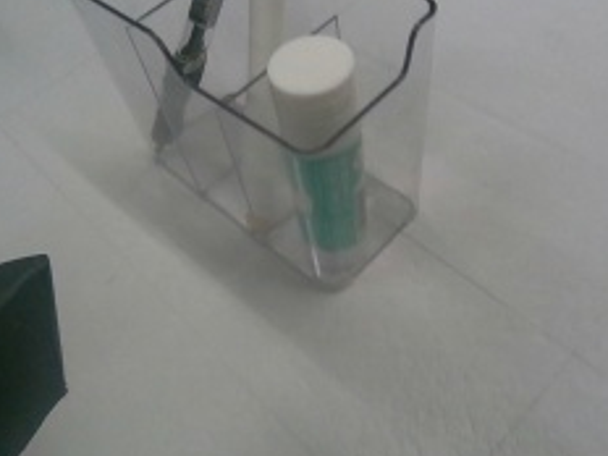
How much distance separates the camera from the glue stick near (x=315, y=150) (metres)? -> 0.162 metres
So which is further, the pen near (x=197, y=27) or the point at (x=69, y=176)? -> the point at (x=69, y=176)
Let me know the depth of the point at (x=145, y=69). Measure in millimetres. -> 206 millimetres
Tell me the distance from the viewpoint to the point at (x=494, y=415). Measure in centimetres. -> 19.9 centimetres
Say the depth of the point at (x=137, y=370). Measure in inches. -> 8.9 inches
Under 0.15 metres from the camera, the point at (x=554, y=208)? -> no
